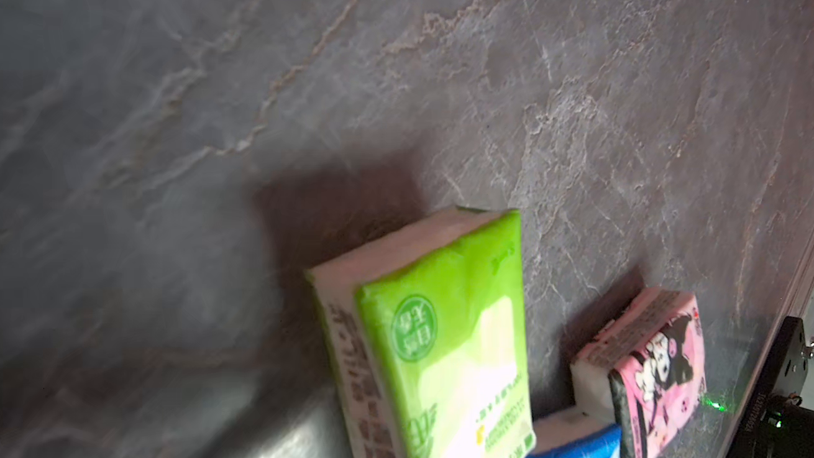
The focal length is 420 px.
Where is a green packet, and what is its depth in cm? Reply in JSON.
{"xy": [422, 296], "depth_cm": 8.7}
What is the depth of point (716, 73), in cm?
24.2
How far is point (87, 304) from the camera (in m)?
0.083
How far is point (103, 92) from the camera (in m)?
0.082
